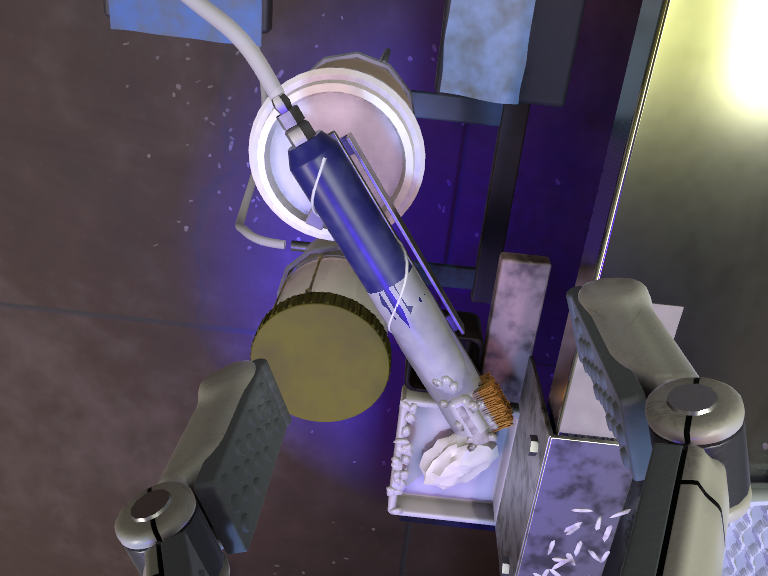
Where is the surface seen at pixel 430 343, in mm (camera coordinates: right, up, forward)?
(24, -29, 378)

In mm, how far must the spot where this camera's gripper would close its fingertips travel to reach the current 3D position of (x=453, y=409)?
274

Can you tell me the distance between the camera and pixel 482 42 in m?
0.430

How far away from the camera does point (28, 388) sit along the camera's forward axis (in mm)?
1303

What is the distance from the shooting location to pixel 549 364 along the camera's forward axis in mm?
1225

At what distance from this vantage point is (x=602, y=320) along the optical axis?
0.116m

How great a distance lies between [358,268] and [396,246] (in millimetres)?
22

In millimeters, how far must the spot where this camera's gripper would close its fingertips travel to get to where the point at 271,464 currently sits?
31

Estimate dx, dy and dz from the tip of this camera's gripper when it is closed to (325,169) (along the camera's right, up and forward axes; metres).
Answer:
(-0.034, 0.074, 0.212)

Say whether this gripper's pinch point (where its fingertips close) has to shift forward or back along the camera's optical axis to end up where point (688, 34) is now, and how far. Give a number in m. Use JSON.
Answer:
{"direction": "forward", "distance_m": 0.146}

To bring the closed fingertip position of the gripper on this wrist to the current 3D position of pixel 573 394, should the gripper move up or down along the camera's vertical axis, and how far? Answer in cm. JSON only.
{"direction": "down", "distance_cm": 3.3}

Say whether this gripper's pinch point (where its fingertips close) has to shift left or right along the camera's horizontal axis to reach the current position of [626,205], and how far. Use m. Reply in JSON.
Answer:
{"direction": "right", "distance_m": 0.096}

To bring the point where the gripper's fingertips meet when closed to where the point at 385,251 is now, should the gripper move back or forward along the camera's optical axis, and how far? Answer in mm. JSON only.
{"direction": "forward", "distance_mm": 231}

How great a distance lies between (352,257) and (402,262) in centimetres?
2.6

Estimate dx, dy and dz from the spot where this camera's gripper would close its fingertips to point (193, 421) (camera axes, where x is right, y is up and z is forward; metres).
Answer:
(-0.040, -0.005, -0.001)

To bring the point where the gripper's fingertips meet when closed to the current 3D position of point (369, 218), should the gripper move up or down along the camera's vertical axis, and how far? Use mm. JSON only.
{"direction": "up", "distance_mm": 52}

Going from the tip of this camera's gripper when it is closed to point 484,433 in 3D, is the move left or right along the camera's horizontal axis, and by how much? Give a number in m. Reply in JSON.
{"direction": "right", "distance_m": 0.049}

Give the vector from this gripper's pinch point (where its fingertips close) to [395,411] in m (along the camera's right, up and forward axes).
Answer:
(0.014, -0.202, 1.156)

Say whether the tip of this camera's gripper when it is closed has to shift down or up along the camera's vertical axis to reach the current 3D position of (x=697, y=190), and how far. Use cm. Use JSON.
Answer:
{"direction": "up", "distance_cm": 5.9}

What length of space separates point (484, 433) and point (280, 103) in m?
0.208
